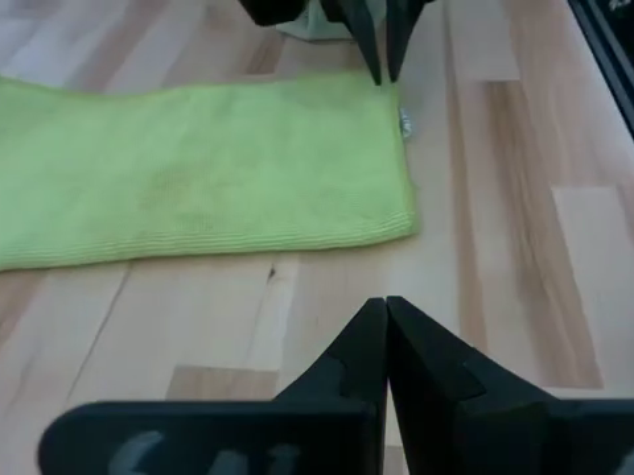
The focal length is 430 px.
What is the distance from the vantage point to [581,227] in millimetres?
213

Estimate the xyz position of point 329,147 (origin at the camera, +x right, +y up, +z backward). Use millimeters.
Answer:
(8, 58, -273)

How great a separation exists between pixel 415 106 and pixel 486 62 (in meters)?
0.075

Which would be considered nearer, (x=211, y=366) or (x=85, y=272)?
(x=211, y=366)

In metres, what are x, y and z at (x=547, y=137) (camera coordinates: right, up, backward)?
(0.143, 0.062, -0.257)

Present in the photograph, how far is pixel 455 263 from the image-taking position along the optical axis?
0.688ft

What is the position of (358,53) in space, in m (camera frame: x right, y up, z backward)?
(0.033, 0.146, -0.338)

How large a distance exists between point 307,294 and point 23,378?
0.440 feet

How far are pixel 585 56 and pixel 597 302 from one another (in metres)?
0.214

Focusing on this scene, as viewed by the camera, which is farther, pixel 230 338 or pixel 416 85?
pixel 416 85

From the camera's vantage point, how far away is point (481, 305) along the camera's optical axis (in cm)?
19.4

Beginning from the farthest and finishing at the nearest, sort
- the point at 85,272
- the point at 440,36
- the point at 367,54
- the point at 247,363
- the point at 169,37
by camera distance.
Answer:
the point at 169,37, the point at 440,36, the point at 367,54, the point at 85,272, the point at 247,363

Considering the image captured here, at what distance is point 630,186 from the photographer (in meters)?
0.225

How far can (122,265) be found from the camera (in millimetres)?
234

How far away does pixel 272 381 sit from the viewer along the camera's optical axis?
18.5 cm

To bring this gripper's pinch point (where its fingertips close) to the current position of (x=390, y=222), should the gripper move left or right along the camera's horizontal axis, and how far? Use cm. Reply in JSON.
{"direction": "right", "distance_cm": 2.3}

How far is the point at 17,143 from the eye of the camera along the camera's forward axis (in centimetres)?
31.4

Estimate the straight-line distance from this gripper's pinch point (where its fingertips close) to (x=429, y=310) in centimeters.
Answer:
9.5

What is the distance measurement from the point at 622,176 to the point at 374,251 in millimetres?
150

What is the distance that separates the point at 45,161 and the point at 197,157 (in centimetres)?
10.5

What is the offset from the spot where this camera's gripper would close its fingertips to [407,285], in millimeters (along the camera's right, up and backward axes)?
(27, -3, -97)

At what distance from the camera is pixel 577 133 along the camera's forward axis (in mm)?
256

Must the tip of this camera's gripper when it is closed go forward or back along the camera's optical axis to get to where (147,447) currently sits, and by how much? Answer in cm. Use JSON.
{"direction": "back", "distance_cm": 7.2}

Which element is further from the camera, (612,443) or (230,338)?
(230,338)

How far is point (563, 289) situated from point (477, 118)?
0.132 m

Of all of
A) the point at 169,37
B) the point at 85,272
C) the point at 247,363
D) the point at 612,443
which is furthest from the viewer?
the point at 169,37

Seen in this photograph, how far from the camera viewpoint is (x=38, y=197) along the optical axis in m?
0.276
